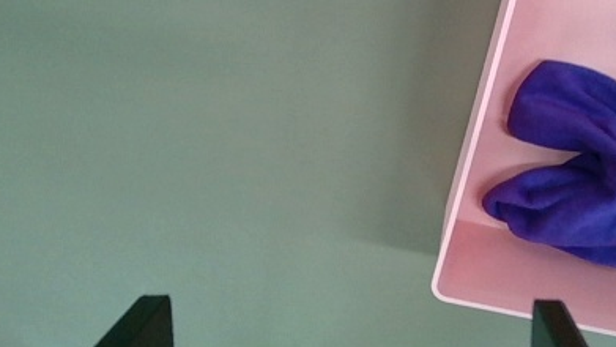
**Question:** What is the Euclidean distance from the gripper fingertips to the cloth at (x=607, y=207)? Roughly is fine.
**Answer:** 35 centimetres

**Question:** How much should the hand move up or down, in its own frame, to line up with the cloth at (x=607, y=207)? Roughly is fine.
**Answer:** 6 centimetres down

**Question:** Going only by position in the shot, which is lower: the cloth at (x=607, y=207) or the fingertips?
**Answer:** the fingertips

